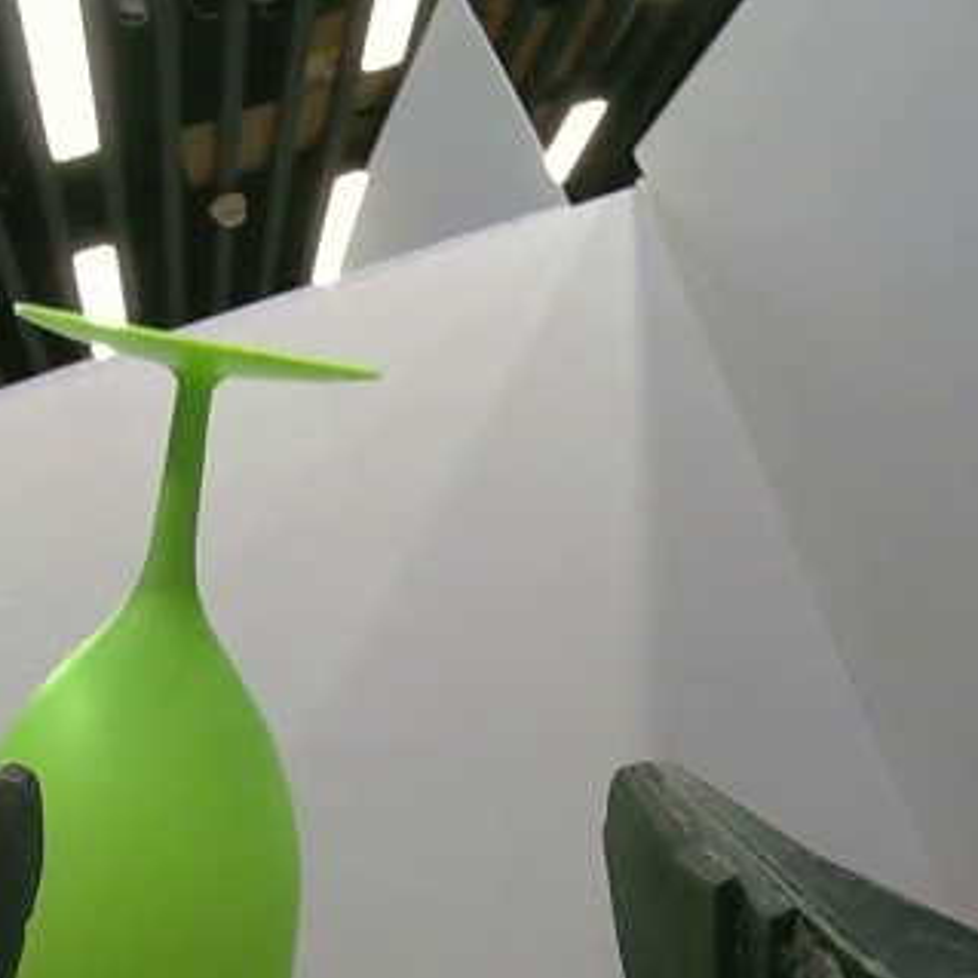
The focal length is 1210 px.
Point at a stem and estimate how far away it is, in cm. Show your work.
Location: (176, 534)
Edge pixels: (167, 590), (196, 374)
Span in pixels = sqrt((196 - 167)^2 + (590 - 374)^2) = 218 px
Real span ≈ 4.6 cm
Depth = focal length * real span / span in pixels = 1210 * 4.6 / 218 = 25.5 cm
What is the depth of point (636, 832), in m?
0.137
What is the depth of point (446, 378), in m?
0.930
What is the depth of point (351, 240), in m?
1.534
